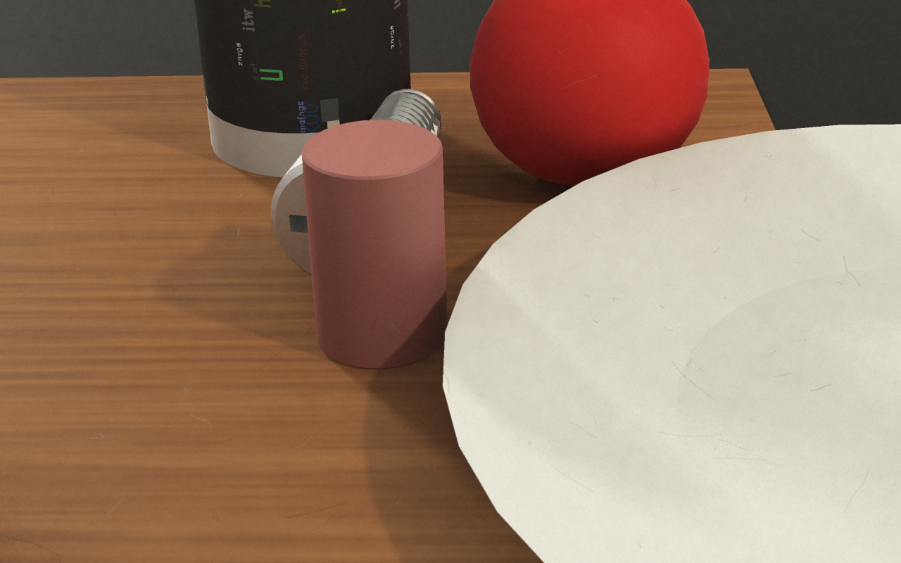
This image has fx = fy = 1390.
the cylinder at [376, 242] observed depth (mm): 320
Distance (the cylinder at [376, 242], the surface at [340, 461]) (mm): 51
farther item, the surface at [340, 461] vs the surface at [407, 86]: surface at [407, 86]
